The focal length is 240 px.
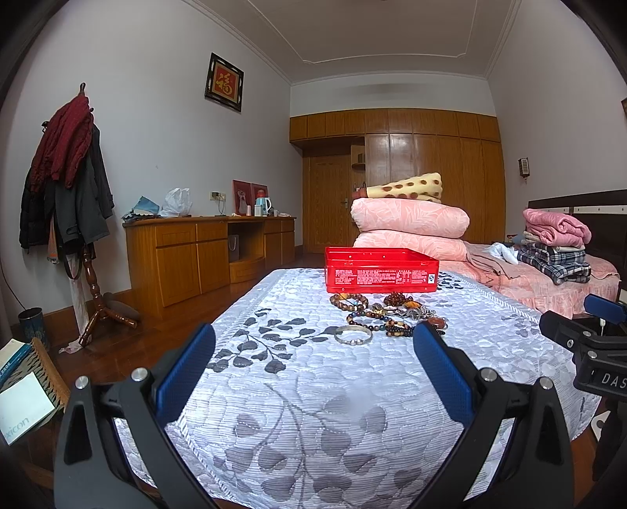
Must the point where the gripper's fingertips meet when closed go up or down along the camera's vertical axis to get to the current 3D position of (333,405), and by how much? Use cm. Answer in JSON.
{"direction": "down", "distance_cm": 8.6}

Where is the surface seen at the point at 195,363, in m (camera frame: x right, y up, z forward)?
(-0.048, -0.042, 0.081)

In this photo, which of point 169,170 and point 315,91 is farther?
point 315,91

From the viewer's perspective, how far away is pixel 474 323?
0.996ft

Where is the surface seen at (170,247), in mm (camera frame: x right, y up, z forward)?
(-997, 71, 1447)

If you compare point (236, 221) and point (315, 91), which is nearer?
point (236, 221)

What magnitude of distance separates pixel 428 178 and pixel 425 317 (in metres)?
1.101

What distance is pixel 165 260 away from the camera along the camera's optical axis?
141.3cm

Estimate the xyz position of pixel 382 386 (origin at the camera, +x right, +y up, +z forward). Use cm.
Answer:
(6.1, -11.7, 19.0)

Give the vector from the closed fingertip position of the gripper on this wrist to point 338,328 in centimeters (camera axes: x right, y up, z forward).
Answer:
(3.2, -6.1, 18.6)

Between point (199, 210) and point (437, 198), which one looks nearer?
point (437, 198)

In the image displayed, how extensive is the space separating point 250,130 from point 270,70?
137.0 cm

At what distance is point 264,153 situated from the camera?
3272 mm

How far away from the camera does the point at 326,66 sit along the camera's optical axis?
3.180m

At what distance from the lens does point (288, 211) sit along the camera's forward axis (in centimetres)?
409.3

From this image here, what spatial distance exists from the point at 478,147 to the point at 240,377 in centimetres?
419.2

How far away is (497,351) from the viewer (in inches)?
8.41

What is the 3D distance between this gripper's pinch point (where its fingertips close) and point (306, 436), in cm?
10.1

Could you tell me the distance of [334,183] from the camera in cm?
431.5

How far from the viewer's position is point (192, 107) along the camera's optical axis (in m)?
1.879

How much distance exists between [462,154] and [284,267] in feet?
10.469

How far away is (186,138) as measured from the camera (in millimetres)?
1918

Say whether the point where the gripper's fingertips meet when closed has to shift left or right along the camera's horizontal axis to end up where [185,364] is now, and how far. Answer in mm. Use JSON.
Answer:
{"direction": "left", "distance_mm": 47}

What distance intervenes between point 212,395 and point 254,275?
2.217m

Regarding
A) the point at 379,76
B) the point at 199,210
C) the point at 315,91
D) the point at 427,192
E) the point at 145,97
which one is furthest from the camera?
the point at 315,91

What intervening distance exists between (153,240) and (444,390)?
168.2 cm

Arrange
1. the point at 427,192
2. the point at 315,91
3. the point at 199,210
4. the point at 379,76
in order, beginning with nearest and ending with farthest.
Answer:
the point at 427,192 < the point at 199,210 < the point at 379,76 < the point at 315,91
